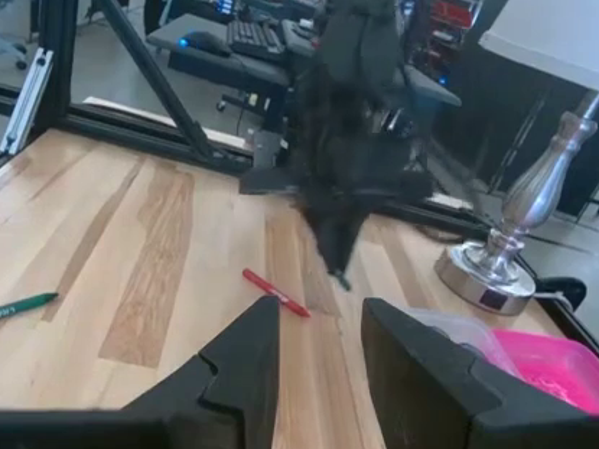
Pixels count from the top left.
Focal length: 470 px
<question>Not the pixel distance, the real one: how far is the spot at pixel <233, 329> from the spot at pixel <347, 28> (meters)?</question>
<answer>I'd say 0.337 meters.</answer>
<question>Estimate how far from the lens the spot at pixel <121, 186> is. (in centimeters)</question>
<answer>Close to 58.1 centimeters.</answer>
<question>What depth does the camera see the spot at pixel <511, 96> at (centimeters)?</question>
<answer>Looks like 404.8 centimeters.</answer>
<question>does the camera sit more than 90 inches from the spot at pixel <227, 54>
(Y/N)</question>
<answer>N</answer>
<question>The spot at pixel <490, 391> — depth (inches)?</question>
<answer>Its depth is about 2.5 inches.</answer>
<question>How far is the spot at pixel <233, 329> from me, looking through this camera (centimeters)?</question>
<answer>It's about 8.4 centimeters away.</answer>
